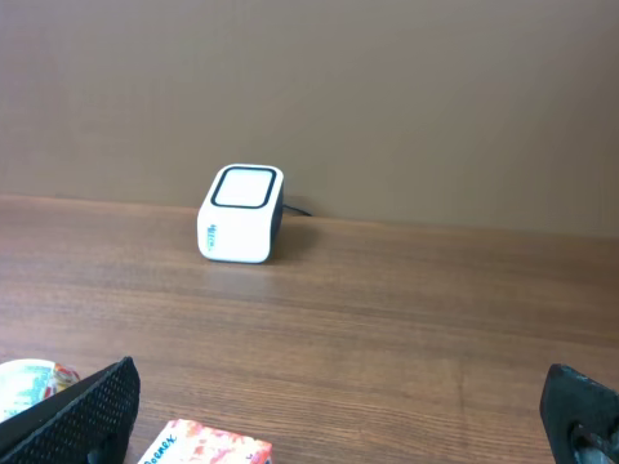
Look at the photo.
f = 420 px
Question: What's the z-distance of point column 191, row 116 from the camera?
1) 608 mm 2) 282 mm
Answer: 1) 608 mm

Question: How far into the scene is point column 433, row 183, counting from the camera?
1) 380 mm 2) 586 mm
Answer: 2) 586 mm

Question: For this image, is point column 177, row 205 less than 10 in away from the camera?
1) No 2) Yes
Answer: 1) No

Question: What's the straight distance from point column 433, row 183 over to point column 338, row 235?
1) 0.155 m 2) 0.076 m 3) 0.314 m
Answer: 1) 0.155 m

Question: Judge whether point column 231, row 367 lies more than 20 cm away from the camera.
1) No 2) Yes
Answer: 2) Yes

